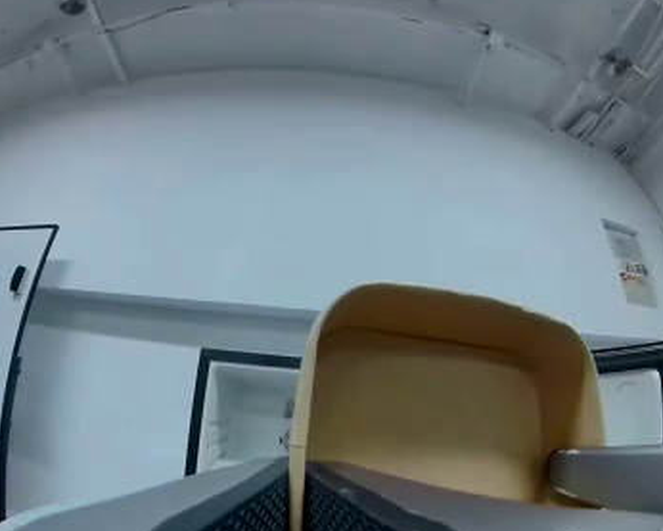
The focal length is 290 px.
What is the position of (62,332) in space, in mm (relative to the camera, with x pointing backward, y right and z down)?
(-1011, -1265, 274)

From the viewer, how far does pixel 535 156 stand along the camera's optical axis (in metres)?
1.713

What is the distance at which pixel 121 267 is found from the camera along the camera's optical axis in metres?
1.061

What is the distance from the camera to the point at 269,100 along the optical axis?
162.8 centimetres

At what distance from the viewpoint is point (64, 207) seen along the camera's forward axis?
117.5cm

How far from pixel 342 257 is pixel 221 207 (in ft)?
1.908

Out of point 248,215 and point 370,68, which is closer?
point 248,215

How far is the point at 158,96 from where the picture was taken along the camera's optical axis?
1612 millimetres

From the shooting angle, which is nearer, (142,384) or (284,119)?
(142,384)

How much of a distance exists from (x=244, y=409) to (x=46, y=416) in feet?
3.658

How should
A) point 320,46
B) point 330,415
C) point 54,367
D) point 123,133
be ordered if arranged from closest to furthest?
point 330,415
point 54,367
point 123,133
point 320,46

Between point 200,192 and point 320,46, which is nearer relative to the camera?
point 200,192

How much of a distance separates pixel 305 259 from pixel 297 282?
0.349 ft

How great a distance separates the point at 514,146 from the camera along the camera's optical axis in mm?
1715

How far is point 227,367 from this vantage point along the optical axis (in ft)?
1.582

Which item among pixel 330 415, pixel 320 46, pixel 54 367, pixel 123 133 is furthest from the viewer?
pixel 320 46

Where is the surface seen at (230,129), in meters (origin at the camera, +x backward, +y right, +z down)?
(-1.488, -0.533, -0.759)

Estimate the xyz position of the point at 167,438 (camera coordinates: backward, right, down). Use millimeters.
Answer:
(-893, -636, 660)

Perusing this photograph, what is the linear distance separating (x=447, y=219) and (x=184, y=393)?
4.565ft

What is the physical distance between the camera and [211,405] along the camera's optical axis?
0.463 m

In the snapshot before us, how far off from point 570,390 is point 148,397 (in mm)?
1283

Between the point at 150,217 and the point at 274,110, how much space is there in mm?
928

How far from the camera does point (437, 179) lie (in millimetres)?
1465
